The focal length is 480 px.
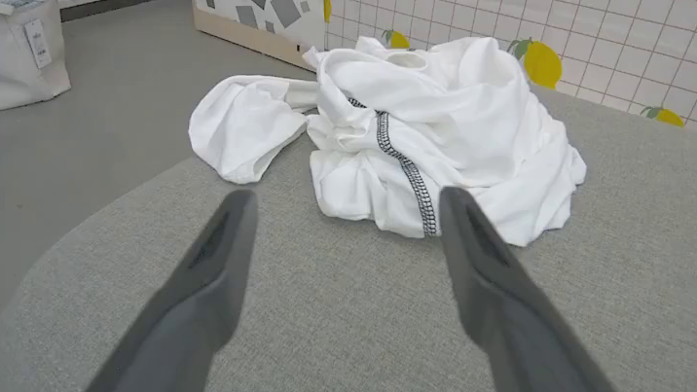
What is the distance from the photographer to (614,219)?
331mm

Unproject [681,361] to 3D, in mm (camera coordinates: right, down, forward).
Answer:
(168, 84, 245)

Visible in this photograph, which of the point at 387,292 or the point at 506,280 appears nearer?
the point at 506,280

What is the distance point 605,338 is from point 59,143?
1.15 metres

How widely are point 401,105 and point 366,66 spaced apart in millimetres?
38

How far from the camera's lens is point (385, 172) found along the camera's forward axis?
0.30 m

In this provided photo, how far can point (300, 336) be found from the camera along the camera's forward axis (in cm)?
25.6

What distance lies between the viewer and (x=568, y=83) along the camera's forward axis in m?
0.97

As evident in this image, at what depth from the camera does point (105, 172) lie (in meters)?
0.99

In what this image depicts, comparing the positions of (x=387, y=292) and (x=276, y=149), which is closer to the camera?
(x=387, y=292)

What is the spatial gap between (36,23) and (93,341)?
1.13 metres

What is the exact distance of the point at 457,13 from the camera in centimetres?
103.8

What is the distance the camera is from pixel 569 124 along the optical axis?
450 millimetres

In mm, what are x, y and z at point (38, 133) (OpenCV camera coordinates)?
(-737, -149, 1089)

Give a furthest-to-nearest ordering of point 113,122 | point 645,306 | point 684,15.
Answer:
point 113,122 > point 684,15 > point 645,306

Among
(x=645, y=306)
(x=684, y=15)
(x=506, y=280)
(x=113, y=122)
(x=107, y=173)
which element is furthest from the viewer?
(x=113, y=122)

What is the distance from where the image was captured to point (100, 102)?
1.22 metres

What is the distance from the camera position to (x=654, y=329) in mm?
260

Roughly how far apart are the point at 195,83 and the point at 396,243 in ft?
3.83

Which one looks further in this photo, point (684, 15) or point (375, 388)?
point (684, 15)

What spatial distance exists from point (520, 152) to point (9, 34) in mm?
1190

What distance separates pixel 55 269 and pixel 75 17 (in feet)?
5.64

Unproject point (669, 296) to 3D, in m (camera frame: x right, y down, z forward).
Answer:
(0.183, 0.057, 0.277)
